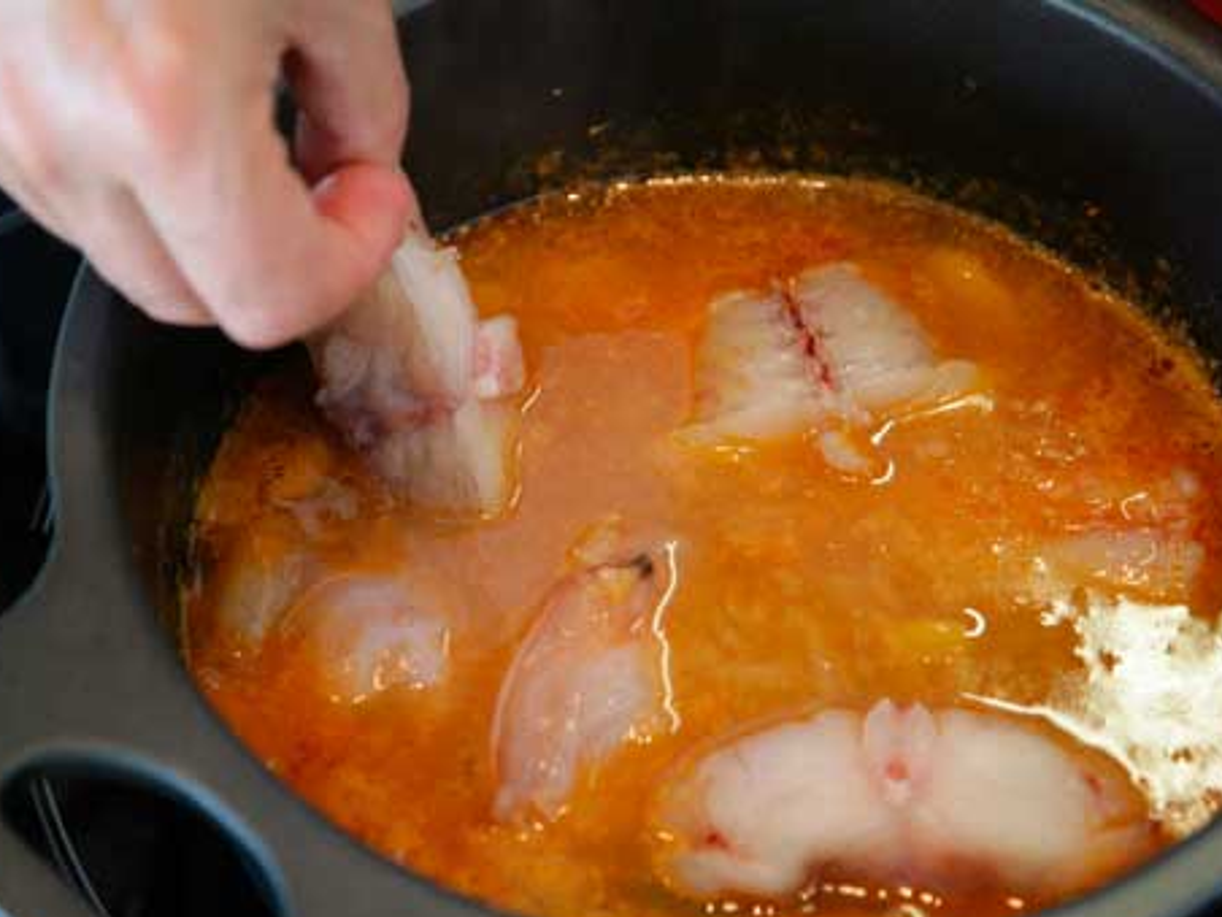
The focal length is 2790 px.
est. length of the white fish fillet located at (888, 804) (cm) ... 9
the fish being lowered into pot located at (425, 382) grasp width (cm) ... 5
